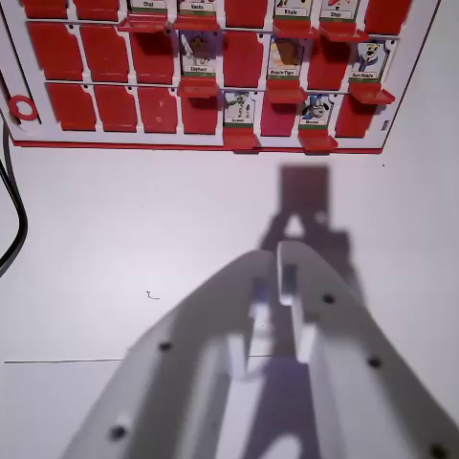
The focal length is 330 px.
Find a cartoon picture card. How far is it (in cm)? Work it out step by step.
Position in the image: (283, 61)
Edge pixels: (270, 57), (301, 60)
Span in the image = sqrt((301 - 270)**2 + (60 - 57)**2) = 31 px
Actual span ~ 2.3 cm
Distance = focal length * actual span / span in the image = 330 * 2.3 / 31 = 24.5 cm
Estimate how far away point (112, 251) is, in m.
0.273
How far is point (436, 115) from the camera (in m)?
0.307
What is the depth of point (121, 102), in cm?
25.0
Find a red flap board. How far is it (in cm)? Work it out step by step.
Position in the image: (56, 47)
Edge pixels: (36, 55), (77, 46)
Span in the image = sqrt((77 - 36)**2 + (55 - 46)**2) = 42 px
Actual span ~ 2.9 cm
Distance = focal length * actual span / span in the image = 330 * 2.9 / 42 = 22.8 cm
